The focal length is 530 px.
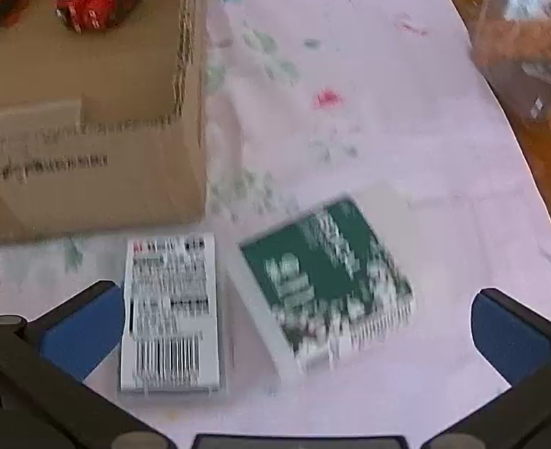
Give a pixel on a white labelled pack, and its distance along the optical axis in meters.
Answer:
(171, 310), 0.245 meters

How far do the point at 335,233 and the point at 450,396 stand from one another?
0.092 metres

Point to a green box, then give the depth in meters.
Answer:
[329,284], 0.215 meters

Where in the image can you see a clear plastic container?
(3,125)

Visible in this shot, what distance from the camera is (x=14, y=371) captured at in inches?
2.89

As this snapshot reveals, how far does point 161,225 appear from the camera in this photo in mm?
279

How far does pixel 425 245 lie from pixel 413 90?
0.371ft

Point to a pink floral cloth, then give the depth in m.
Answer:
(355, 74), 0.337 m

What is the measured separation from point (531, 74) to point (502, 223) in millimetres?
96

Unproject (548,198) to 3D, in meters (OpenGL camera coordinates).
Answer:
(0.156, 0.012, -0.282)

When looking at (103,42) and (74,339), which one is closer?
(74,339)

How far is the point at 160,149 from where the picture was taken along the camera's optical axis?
0.732 ft

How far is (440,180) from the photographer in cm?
28.9

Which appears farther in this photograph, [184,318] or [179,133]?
[184,318]

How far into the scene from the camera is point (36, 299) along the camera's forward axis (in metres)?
0.258

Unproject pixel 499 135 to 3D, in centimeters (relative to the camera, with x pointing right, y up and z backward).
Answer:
(13.6, 5.2, -30.6)

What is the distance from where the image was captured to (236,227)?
27.8 centimetres

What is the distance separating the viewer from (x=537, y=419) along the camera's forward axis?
0.062m

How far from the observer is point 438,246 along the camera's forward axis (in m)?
0.268

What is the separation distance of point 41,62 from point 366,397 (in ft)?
0.975
